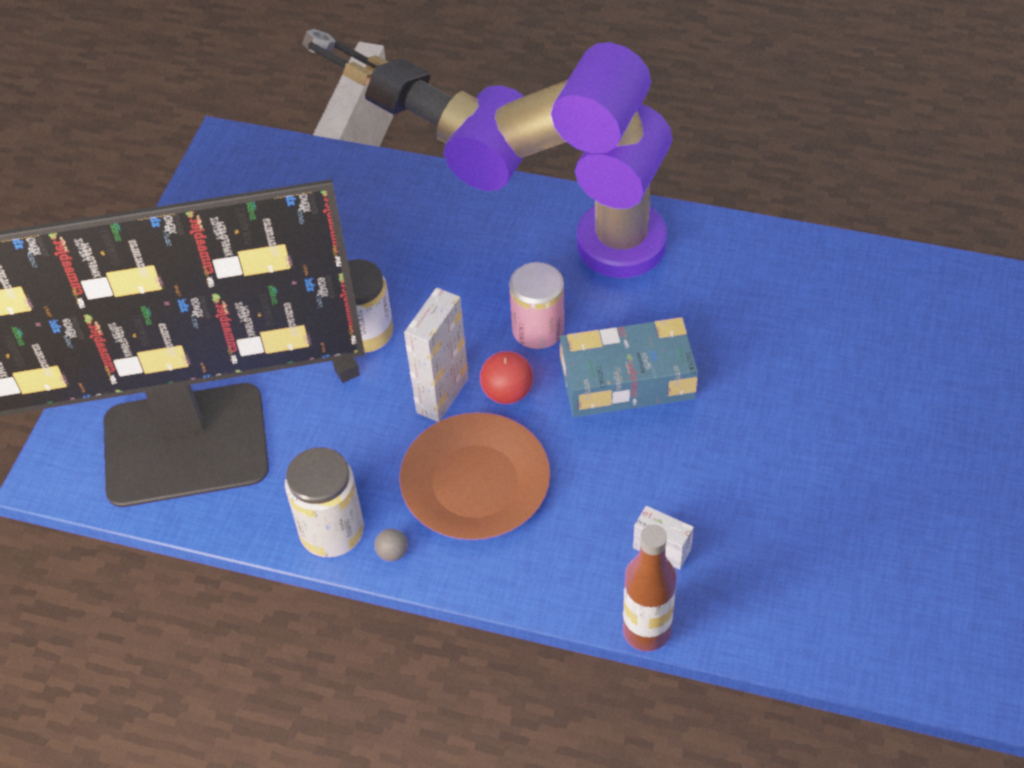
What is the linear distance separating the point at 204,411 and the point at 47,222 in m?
1.640

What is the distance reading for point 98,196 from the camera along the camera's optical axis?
3629mm

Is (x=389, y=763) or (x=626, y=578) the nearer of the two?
(x=626, y=578)

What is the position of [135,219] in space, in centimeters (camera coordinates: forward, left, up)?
(175.1, 42.7, 18.7)

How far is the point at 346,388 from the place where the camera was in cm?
216.6

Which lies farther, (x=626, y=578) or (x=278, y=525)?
(x=278, y=525)

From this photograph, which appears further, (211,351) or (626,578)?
(211,351)

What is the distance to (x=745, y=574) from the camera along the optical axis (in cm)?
197.0

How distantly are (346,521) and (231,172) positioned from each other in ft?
2.384

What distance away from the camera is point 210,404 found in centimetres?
214.7

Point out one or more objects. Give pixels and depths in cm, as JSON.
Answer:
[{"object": "monitor", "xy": [176, 327], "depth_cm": 191.2}, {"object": "bottle", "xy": [649, 593], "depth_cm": 179.6}]

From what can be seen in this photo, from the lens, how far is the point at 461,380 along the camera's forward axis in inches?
84.44

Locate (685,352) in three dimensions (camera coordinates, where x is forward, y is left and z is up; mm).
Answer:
(2099, -236, 43)

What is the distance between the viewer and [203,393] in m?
2.158

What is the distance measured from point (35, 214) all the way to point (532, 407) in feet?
6.256

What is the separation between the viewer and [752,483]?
2.050m

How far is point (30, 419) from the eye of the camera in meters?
3.256

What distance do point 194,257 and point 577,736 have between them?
1.349 metres
